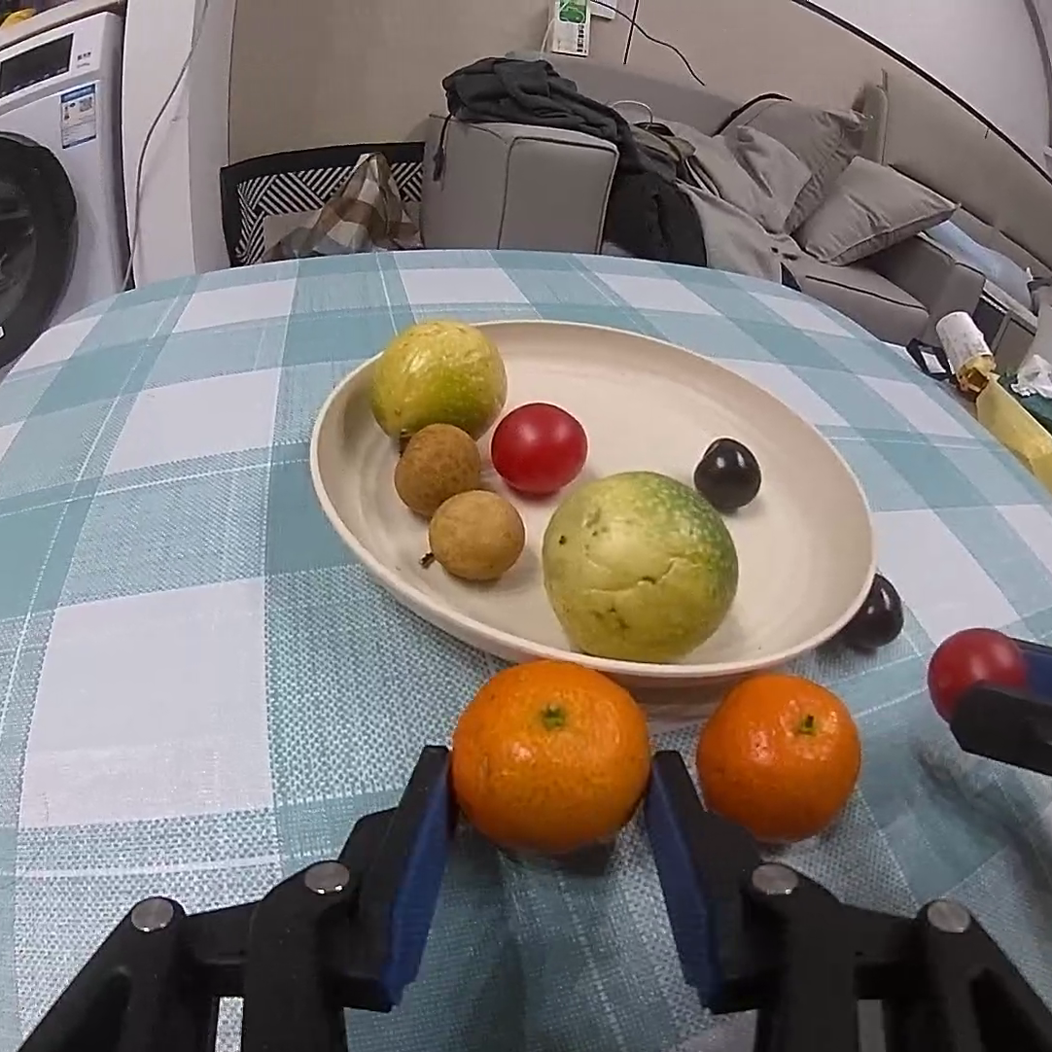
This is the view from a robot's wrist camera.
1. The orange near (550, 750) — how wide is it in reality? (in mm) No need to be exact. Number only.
38
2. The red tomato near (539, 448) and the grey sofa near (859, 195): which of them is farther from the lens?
grey sofa
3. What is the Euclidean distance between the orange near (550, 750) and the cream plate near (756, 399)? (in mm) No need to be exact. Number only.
207
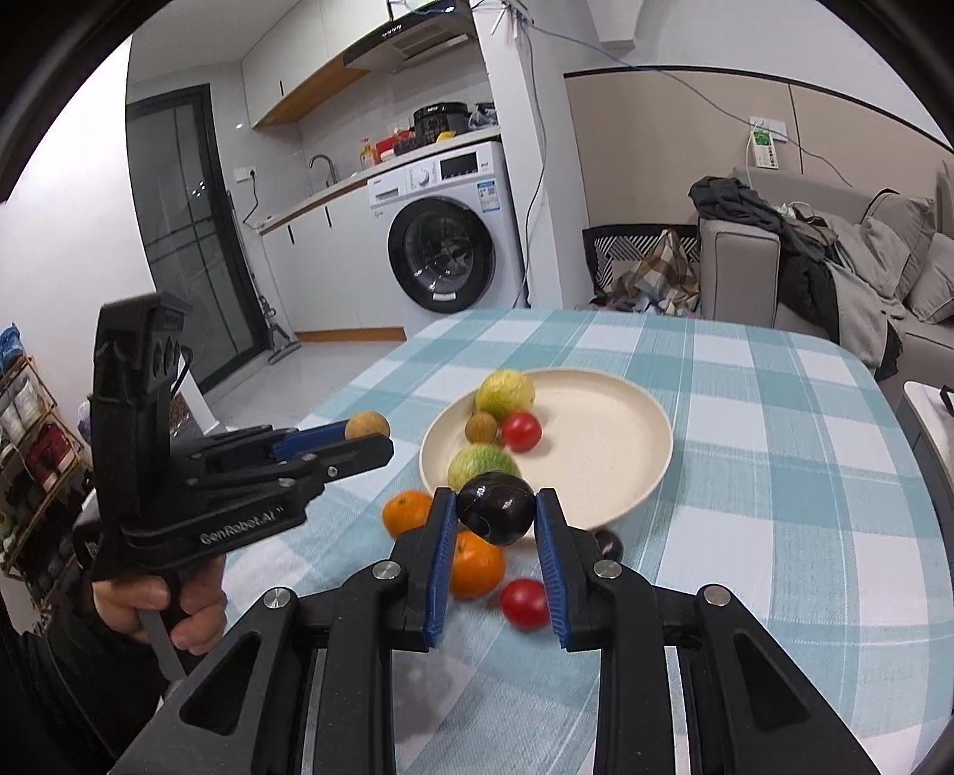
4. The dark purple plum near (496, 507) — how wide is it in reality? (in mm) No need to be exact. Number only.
26
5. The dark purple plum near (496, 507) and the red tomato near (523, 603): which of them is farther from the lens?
red tomato
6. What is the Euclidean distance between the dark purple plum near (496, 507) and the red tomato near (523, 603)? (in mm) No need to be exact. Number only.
88
